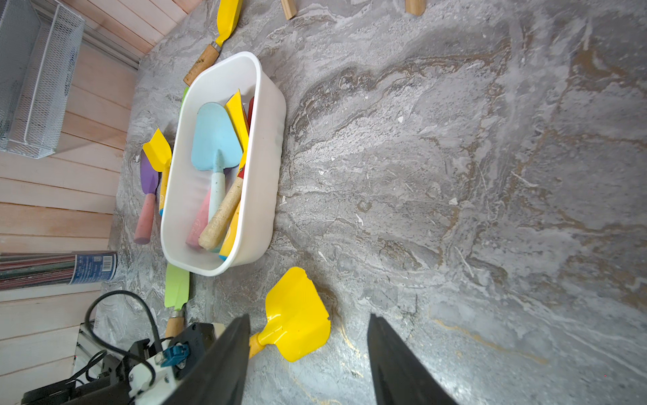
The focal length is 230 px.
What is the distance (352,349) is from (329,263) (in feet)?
0.25

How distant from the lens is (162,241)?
0.30 meters

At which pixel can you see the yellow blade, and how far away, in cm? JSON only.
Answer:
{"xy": [298, 316], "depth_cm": 24.0}

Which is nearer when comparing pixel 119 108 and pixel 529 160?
pixel 529 160

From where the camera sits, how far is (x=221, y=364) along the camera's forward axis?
0.07m

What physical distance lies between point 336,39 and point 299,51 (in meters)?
0.06

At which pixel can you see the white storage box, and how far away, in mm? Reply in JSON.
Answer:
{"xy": [266, 169], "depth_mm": 258}

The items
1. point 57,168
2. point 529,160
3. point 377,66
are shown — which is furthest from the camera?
point 57,168

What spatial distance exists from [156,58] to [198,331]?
0.68 m

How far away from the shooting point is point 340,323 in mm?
223

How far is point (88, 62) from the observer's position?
2.076ft

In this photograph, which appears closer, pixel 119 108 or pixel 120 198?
pixel 120 198

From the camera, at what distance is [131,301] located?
464mm

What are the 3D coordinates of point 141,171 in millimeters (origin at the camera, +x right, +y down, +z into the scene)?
(-377, -58, 506)

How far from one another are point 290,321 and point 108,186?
28.21 inches

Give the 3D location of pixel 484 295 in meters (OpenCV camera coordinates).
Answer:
(0.129, 0.066, 0.167)

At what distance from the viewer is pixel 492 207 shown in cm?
17.2

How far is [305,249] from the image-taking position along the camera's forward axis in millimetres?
258

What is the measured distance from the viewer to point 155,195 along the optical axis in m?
0.48
